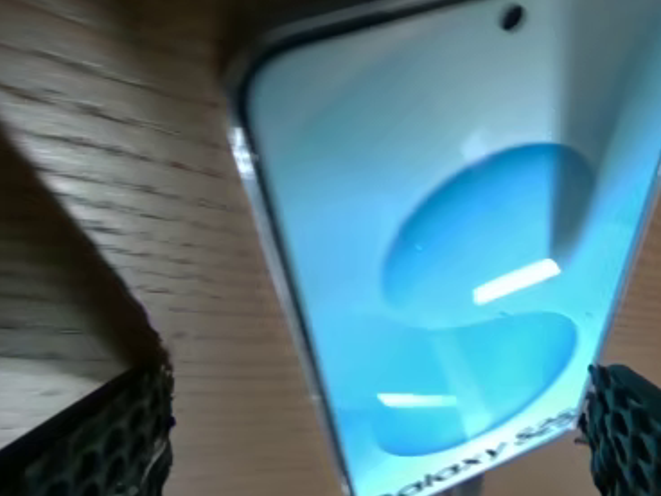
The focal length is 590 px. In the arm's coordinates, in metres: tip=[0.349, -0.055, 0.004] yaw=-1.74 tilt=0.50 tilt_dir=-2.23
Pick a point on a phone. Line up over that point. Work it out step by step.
Phone: at (464, 106)
Going straight down, the gripper lands at: (347, 355)
Offset right in the image ≈ 0.017 m
Offset up in the image ≈ 0.048 m
Image right, in the arm's axes = (cos(yaw), sin(yaw)) = (cos(-1.74), sin(-1.74)) = (-0.168, -0.986)
Image up, in the arm's axes = (-sin(yaw), cos(yaw)) = (0.986, -0.168)
Move = offset right · image right + offset up · image up = 0.017 · (-0.168, -0.986) + 0.048 · (0.986, -0.168) = (0.044, -0.025) m
New position = tip + move = (0.349, -0.055) + (0.044, -0.025) = (0.393, -0.080) m
Length of the move = √(0.044² + (-0.025)²) = 0.051 m
Lined up to begin with (within 0.02 m)? 0.051 ≥ 0.02, so no
